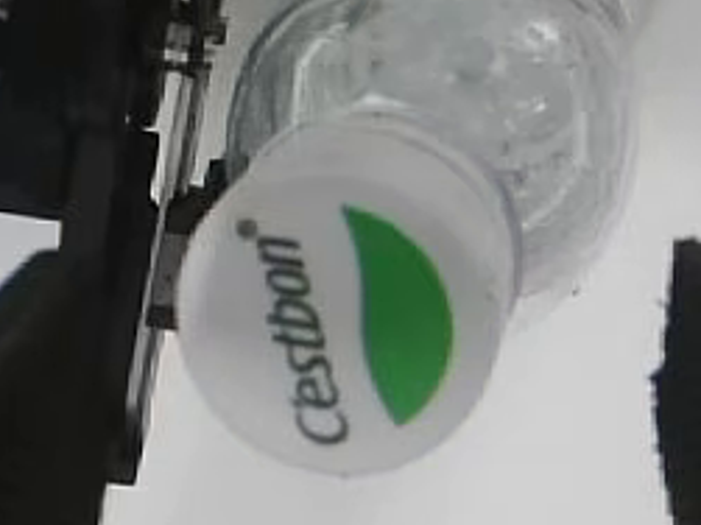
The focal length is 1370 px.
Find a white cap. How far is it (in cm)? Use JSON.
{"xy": [347, 286], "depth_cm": 12.6}
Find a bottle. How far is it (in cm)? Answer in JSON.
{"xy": [459, 194], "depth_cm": 12.9}
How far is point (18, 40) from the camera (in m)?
0.19
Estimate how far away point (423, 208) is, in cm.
12.7
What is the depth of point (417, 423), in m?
0.13
